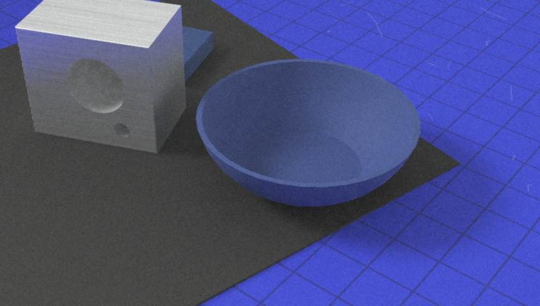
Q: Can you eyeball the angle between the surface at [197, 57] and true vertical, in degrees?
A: Approx. 0°
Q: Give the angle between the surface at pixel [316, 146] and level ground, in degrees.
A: Approx. 0°
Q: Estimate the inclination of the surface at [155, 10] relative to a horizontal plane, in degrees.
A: Approx. 0°
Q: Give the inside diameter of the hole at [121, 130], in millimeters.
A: Approx. 10 mm
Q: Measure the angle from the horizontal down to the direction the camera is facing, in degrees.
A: Approx. 37°
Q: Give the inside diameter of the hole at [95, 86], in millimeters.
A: Approx. 35 mm
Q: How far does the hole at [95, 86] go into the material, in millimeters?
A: Approx. 34 mm
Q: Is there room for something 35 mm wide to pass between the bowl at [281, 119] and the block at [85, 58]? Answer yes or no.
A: No
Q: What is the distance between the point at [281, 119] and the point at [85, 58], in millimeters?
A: Approx. 120 mm
